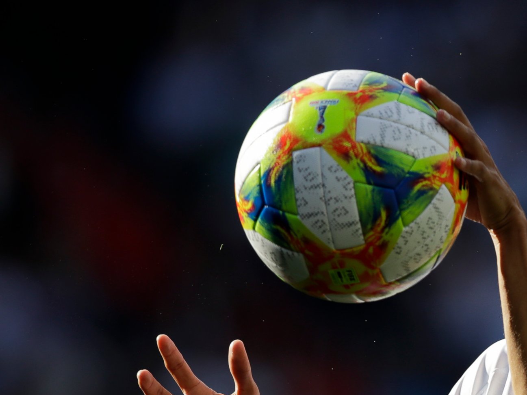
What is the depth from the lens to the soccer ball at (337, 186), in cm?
1136.7
